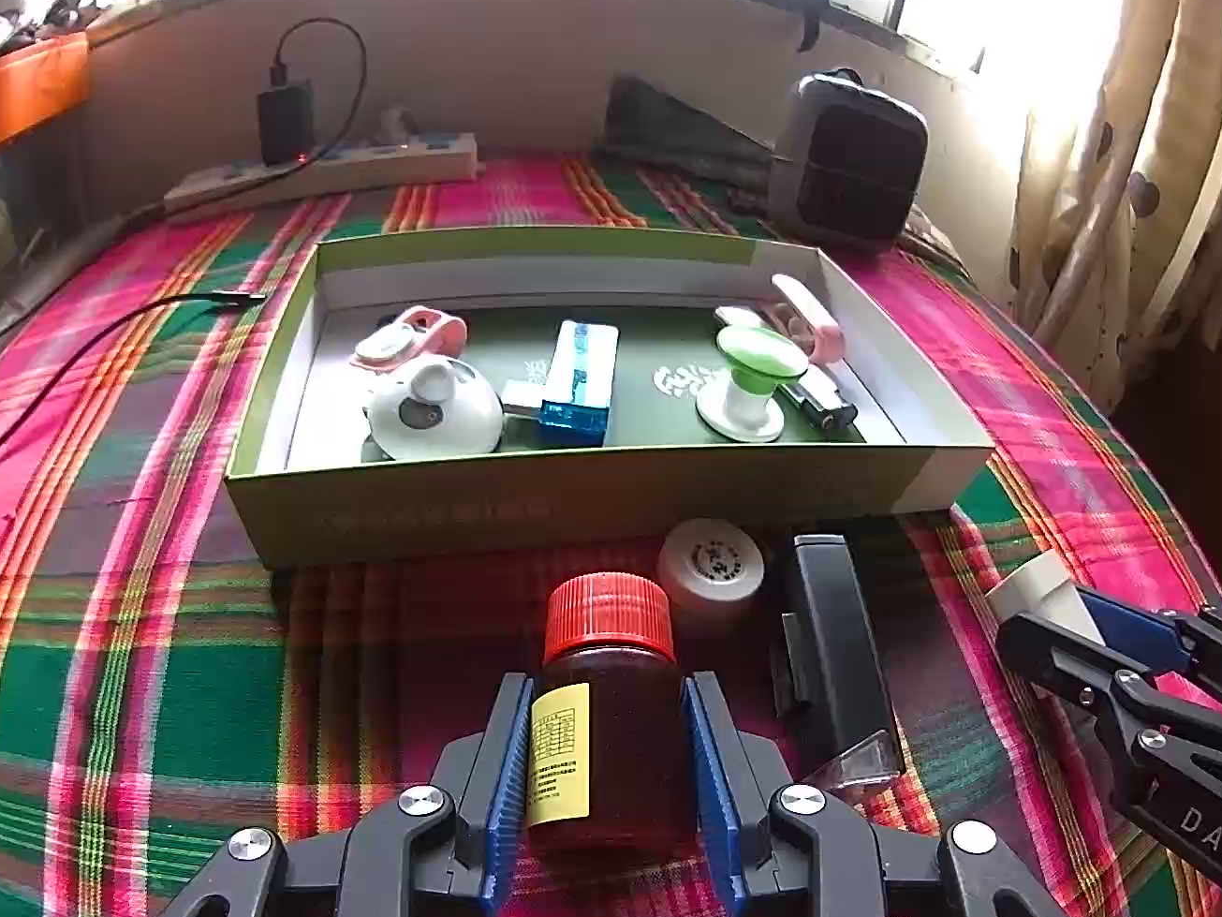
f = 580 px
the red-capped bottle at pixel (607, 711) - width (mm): 28
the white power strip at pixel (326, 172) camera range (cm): 33
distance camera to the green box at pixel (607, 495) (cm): 15
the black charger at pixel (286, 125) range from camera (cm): 30
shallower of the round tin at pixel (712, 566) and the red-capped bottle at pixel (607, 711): red-capped bottle
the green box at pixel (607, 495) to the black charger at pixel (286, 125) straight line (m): 0.42
